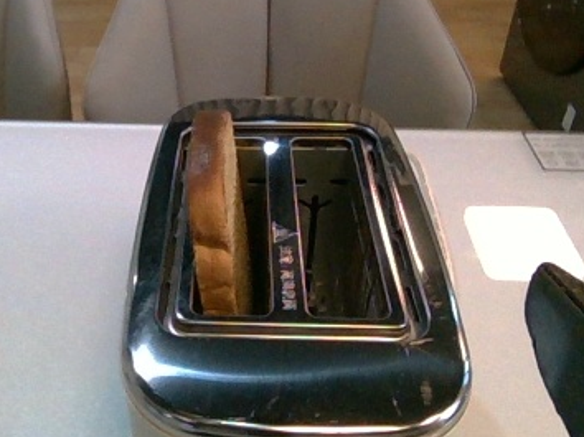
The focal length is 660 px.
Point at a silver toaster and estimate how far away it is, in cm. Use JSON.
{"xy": [297, 411], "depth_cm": 25.7}
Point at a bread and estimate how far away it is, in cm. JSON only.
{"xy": [221, 274], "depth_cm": 31.8}
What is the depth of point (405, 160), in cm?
39.7
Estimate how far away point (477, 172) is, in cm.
70.1
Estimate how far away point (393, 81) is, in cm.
88.2
